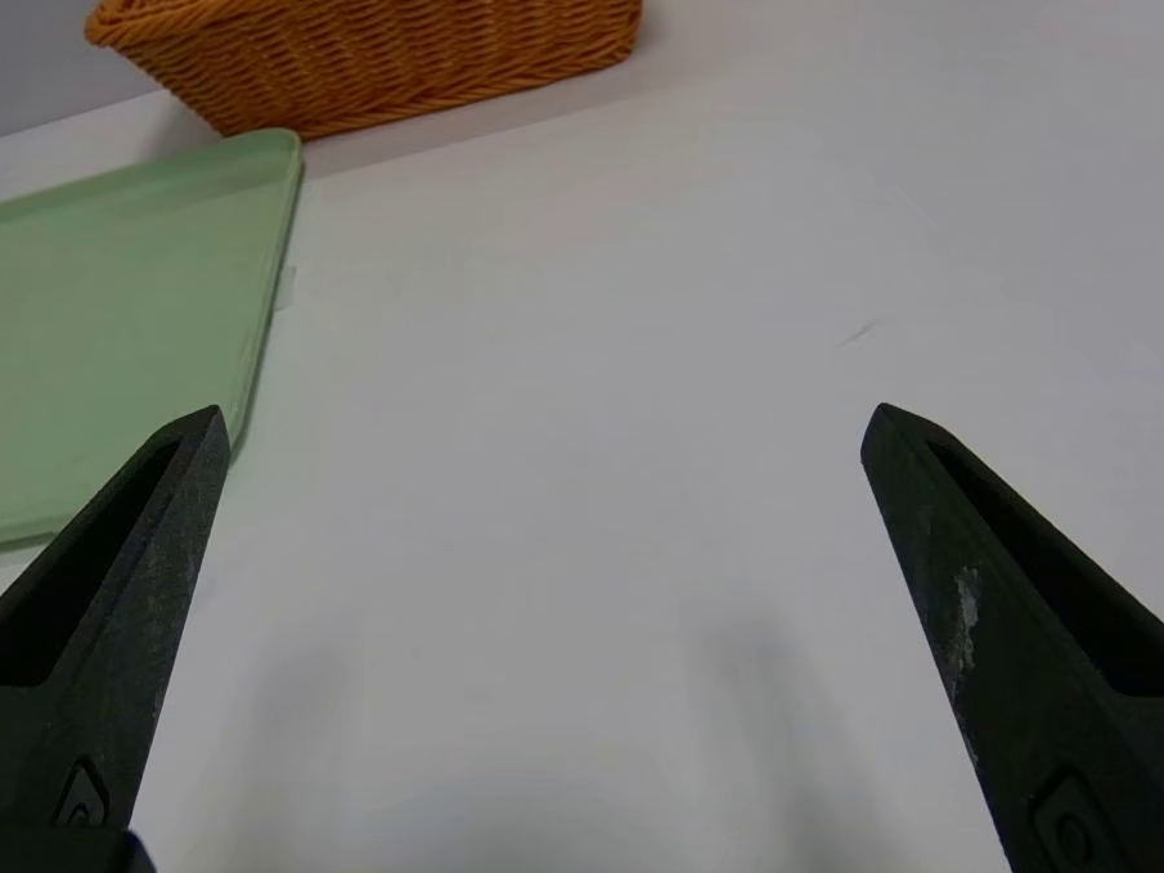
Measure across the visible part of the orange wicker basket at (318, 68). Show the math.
True size ≈ 22.0 cm
Edges: (143, 68), (598, 68)
Apparent size = 598 − 143 = 455 px
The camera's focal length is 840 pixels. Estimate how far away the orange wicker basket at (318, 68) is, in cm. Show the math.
Distance from the camera = focal length × true size ÷ apparent size = 840 × 22.0 ÷ 455 = 40.6 cm
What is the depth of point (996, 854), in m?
0.148
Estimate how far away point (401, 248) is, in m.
0.341
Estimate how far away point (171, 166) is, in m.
0.441
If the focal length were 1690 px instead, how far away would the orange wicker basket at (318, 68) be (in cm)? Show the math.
Distance from the camera = focal length × true size ÷ apparent size = 1690 × 22.0 ÷ 455 = 81.7 cm
